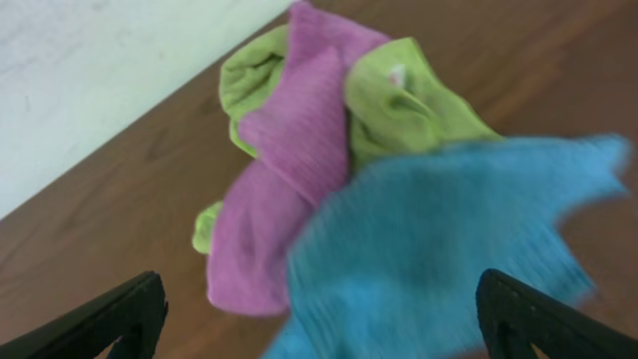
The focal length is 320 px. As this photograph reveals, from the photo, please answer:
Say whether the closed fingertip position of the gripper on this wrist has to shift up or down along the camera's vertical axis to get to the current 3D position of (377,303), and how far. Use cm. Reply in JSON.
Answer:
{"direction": "down", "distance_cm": 4.7}

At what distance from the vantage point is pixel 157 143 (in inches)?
16.32

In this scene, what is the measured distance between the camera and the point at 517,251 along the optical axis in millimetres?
204

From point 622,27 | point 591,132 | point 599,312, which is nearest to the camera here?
point 599,312

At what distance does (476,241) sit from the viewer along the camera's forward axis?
20.8cm

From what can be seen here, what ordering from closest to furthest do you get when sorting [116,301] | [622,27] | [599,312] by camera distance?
1. [116,301]
2. [599,312]
3. [622,27]

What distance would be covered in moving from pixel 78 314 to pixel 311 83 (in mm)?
227

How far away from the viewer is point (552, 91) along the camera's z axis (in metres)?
0.268

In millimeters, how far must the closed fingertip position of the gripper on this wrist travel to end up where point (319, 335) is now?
131

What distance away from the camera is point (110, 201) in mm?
391

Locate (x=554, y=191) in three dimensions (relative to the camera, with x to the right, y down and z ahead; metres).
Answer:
(0.155, 0.009, 0.208)

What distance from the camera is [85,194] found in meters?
0.415

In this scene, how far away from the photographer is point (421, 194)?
21.6 cm

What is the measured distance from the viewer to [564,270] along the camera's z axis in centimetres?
19.9

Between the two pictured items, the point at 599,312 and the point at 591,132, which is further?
the point at 591,132

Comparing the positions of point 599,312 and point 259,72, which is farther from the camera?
point 259,72

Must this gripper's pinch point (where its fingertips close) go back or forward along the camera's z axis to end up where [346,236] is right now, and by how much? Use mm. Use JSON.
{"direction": "forward", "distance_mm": 120}

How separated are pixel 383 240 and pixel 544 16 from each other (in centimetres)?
27.9

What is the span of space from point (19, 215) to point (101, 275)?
0.215 meters

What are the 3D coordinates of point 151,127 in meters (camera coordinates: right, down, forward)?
(-0.224, -0.069, 0.437)

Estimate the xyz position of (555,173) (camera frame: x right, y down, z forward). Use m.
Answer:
(0.157, -0.003, 0.209)

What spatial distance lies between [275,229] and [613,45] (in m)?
0.319

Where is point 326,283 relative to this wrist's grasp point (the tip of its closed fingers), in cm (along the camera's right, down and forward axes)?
(0.7, 3.4, 11.5)

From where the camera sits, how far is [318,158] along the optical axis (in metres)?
0.248

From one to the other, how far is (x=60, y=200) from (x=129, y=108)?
0.153 meters

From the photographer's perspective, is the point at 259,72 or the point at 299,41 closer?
the point at 299,41

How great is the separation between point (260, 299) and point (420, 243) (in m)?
0.127
